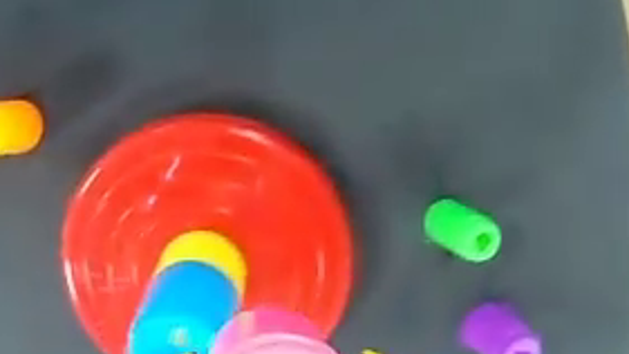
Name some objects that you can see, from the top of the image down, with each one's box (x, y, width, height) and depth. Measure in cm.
- green plastic cup: [423, 197, 78, 65]; 26.2 cm
- yellow plastic cup: [154, 231, 92, 67]; 23.8 cm

